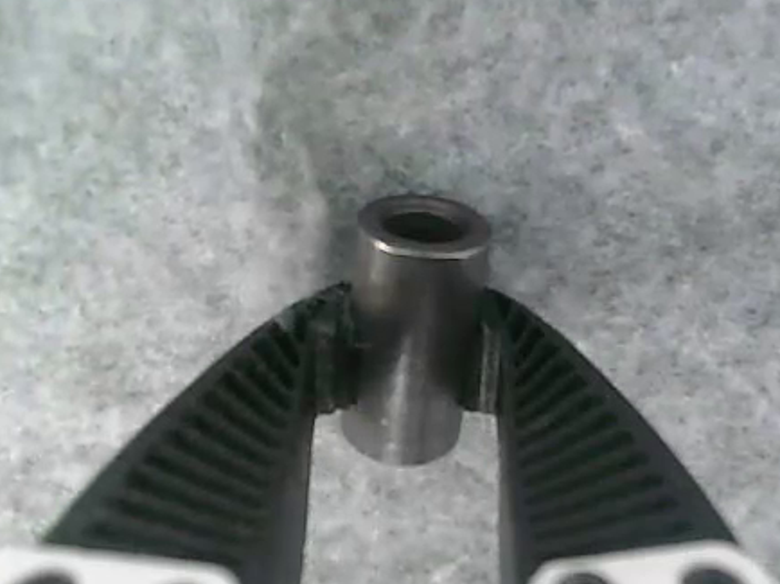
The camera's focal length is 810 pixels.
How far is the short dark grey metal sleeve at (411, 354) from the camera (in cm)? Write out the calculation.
Actual size ≈ 3.9 cm
Edge pixels: (400, 464), (428, 196)
Size in the image = √((428 - 400)² + (464 - 196)²) = 269 px
Depth = focal length · actual size / size in the image = 810 · 3.9 / 269 = 11.7 cm
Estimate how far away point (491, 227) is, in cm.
12.0
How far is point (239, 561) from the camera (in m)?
0.081
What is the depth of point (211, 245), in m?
0.128
